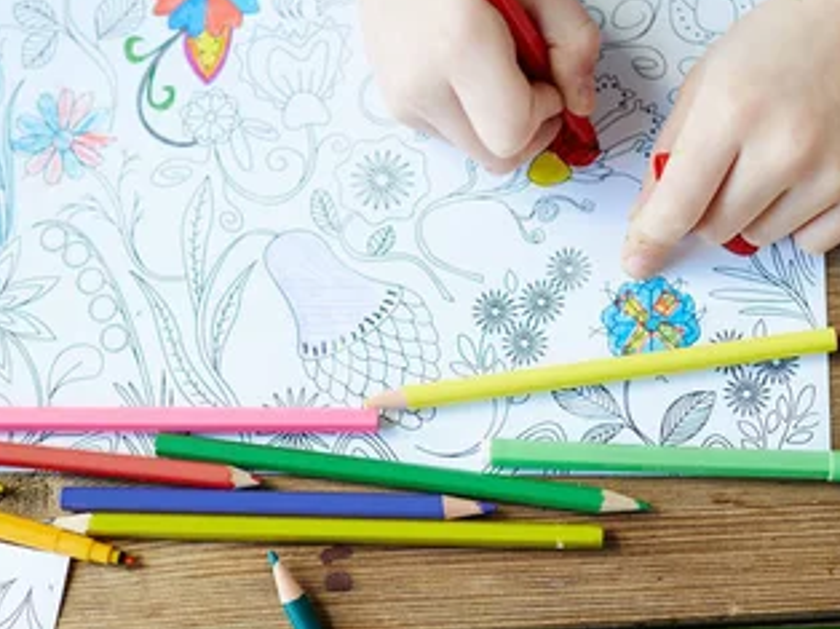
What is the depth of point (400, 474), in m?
0.548
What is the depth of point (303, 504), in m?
0.550
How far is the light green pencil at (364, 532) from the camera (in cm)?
54.6
